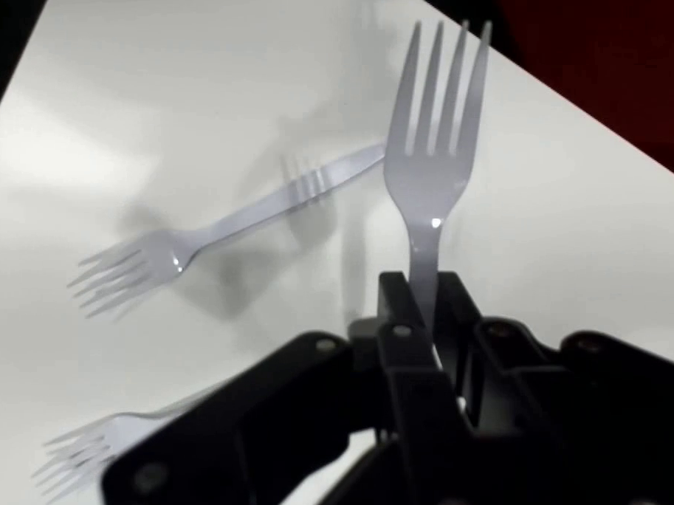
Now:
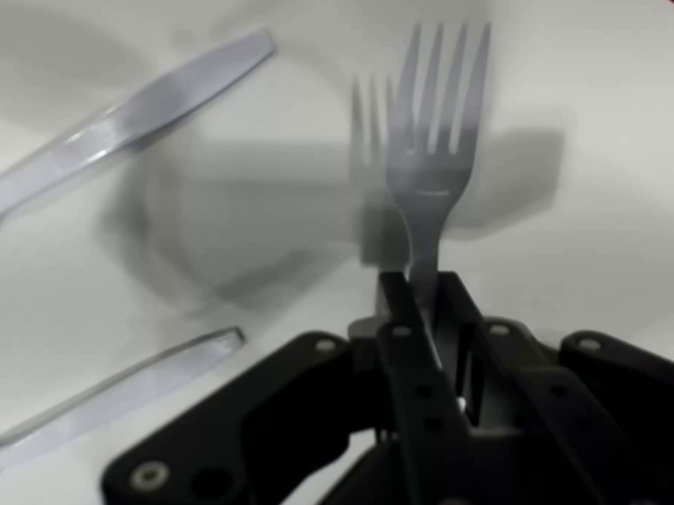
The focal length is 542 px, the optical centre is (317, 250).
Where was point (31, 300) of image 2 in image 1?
[205, 308]
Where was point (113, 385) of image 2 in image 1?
hidden
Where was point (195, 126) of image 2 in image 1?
[331, 200]
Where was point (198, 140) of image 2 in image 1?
[332, 210]
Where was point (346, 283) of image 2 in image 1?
hidden
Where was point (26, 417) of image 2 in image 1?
[182, 394]
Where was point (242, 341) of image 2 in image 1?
hidden
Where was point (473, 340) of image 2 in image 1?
on the gripper
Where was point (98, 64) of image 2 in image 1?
[277, 161]
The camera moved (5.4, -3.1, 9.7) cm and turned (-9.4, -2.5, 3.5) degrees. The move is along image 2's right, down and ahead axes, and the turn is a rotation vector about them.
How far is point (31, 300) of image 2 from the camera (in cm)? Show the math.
Match in image 1: (205, 308)
Lens distortion: small
Without the rotation = (205, 308) rotated by (9.4, 2.5, -3.5) degrees = (231, 225)
Parallax in x = 231 − 31 = 200 px
Pixels from centre = 231 − 317 = -86 px
Depth = (focal length × move right − pixels from centre × move ahead) / parallax = (542 × 5.4 − (-86) × 9.7) / 200 = (2926.8 − (-834.2)) / 200 = 3761 / 200 = 18.8 cm
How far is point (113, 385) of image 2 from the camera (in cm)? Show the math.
Match in image 1: hidden, so can't triangulate
Depth ≈ 20.6 cm
